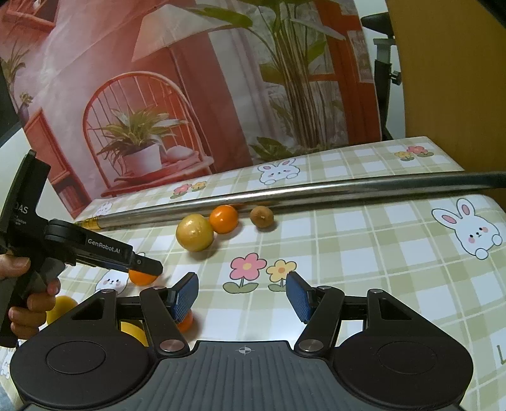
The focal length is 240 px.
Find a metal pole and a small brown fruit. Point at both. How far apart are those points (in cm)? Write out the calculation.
Metal pole: at (288, 197), depth ≈ 29.0 cm
Small brown fruit: at (261, 216), depth ≈ 27.9 cm
Gap in the image plane ≈ 4.3 cm
Depth gap = 29.0 − 27.9 = 1.1 cm
Straight-line distance = √(gap in the image plane² + depth gap²) = √(4.3² + 1.1²) = 4.4 cm
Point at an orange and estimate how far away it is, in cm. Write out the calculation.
Position in the image: (224, 218)
Opposite edges: (211, 225), (237, 212)
Size in pixels = √((237 − 211)² + (225 − 212)²) = 29 px
Physical size ≈ 3.6 cm
Distance from the camera = focal length × physical size / size in pixels = 240 × 3.6 / 29 = 29.8 cm
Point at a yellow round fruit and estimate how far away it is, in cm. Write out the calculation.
Position in the image: (194, 231)
Opposite edges: (183, 218), (205, 248)
Size in pixels = √((205 − 183)² + (248 − 218)²) = 37 px
Physical size ≈ 4.5 cm
Distance from the camera = focal length × physical size / size in pixels = 240 × 4.5 / 37 = 29.2 cm
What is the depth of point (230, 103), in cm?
55.8
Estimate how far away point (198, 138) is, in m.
0.631
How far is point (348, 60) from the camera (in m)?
0.439
